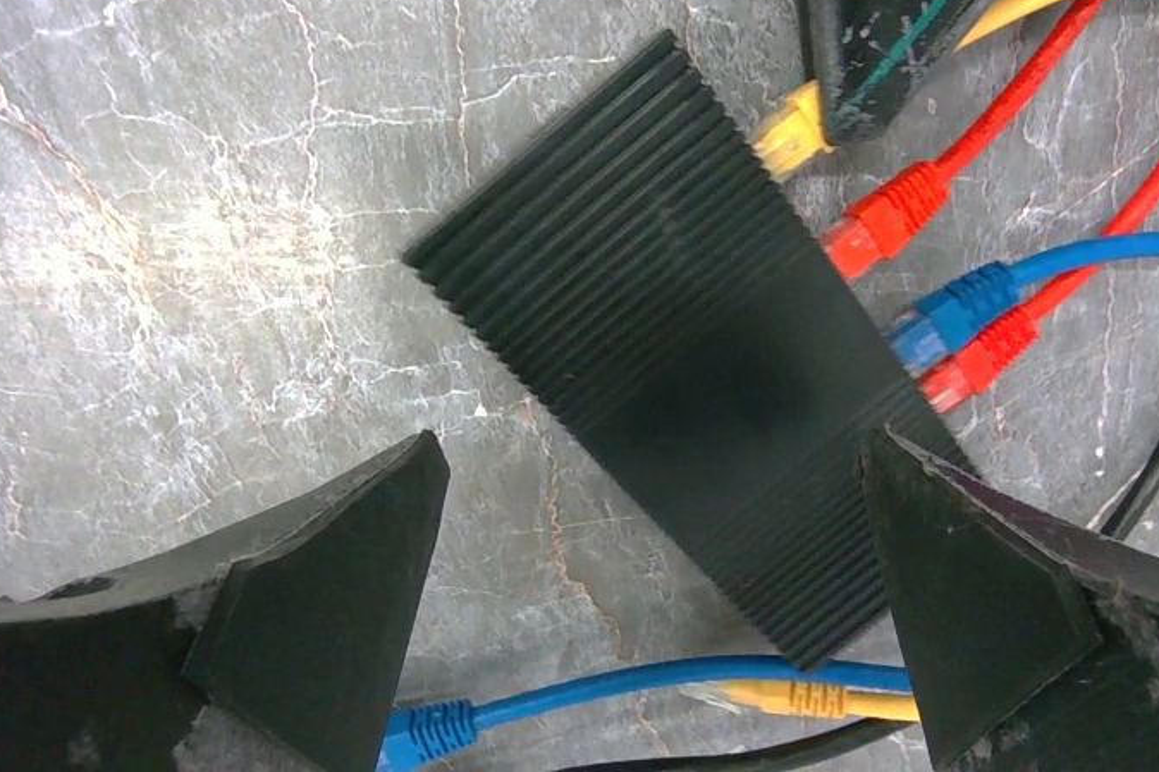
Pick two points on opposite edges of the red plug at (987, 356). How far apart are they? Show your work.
Physical span ≈ 3.3 cm
Opposite edges: (928, 401), (1034, 322)
Span in pixels = √((1034 - 928)² + (401 - 322)²) = 132 px
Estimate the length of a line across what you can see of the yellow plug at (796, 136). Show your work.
Physical span ≈ 1.2 cm
Opposite edges: (780, 108), (809, 157)
Span in pixels = √((809 - 780)² + (157 - 108)²) = 57 px
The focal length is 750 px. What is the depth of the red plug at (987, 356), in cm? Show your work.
Depth = focal length × physical span / span in pixels = 750 × 3.3 / 132 = 18.8 cm
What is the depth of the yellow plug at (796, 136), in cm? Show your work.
Depth = focal length × physical span / span in pixels = 750 × 1.2 / 57 = 15.8 cm
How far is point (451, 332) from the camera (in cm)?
17.0
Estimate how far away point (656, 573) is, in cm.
20.0
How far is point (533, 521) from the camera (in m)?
0.188
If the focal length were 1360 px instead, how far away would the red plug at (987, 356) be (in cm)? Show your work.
Depth = focal length × physical span / span in pixels = 1360 × 3.3 / 132 = 34.0 cm
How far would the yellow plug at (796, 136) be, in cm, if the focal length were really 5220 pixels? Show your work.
Depth = focal length × physical span / span in pixels = 5220 × 1.2 / 57 = 109.9 cm
